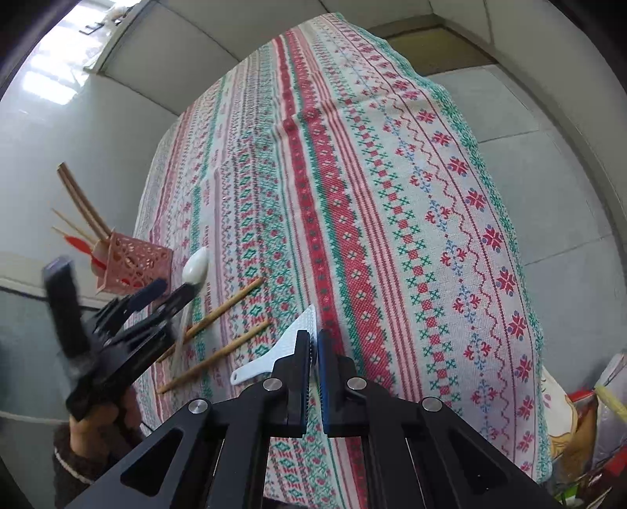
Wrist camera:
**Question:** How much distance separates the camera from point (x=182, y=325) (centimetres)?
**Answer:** The scene depth at point (x=182, y=325) is 26.2 centimeters.

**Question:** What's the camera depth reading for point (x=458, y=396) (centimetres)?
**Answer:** From the lens, point (x=458, y=396) is about 11.8 centimeters away.

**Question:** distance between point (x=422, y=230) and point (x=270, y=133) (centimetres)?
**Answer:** In the real scene, point (x=422, y=230) and point (x=270, y=133) are separated by 19.7 centimeters, point to point.

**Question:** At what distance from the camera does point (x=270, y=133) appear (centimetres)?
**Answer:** The scene depth at point (x=270, y=133) is 23.4 centimeters.

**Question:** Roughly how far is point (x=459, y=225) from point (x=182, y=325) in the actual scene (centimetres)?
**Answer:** Point (x=459, y=225) and point (x=182, y=325) are 30.2 centimeters apart.

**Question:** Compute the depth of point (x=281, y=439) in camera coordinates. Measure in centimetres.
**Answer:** The z-distance from the camera to point (x=281, y=439) is 17.3 centimeters.

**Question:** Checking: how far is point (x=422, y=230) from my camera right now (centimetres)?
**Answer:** Point (x=422, y=230) sits 14.9 centimeters from the camera.

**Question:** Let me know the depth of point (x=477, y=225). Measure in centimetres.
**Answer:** By my estimate, point (x=477, y=225) is 12.8 centimeters from the camera.

